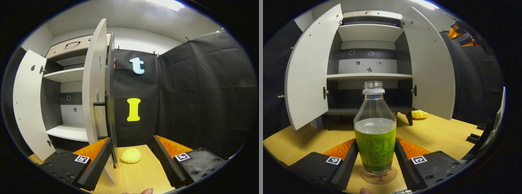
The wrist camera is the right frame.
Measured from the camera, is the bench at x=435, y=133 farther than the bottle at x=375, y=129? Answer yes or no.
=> yes
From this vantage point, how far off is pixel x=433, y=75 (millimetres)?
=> It's 319 mm away.
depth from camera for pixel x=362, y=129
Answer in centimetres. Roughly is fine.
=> 9 cm, roughly.
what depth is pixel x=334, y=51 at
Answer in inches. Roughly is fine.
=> Pixel x=334, y=51 sits about 16 in away.
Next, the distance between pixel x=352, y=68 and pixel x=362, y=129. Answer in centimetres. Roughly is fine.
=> The distance is about 65 cm.
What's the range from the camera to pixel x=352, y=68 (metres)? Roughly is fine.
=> Roughly 0.60 m from the viewpoint.
